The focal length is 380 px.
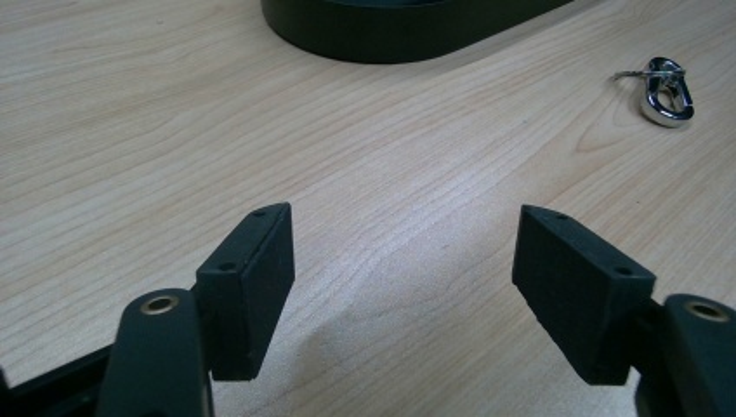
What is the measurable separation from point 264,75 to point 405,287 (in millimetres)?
139

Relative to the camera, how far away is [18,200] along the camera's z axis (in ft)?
0.48

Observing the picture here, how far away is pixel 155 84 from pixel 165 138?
45 millimetres

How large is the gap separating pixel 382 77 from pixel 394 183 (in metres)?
0.07

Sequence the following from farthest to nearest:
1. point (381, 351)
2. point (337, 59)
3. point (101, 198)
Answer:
point (337, 59) → point (101, 198) → point (381, 351)

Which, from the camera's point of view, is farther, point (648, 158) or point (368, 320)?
point (648, 158)

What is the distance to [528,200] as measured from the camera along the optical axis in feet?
0.50

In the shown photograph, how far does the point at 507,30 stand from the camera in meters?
0.23

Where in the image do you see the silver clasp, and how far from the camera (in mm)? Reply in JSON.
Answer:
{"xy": [663, 84], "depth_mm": 190}

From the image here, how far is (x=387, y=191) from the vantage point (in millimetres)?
154

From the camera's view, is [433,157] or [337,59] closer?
[433,157]

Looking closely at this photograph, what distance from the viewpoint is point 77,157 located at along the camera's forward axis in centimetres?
16.2

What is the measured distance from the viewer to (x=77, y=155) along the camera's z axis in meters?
0.16

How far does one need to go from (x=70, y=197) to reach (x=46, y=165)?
0.97 inches

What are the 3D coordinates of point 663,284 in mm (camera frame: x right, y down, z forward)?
(104, 26, 131)

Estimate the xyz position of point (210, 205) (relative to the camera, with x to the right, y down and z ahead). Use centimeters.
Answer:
(-6.2, -0.1, 14.8)

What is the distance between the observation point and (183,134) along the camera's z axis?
0.17 metres

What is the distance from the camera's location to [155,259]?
0.13m
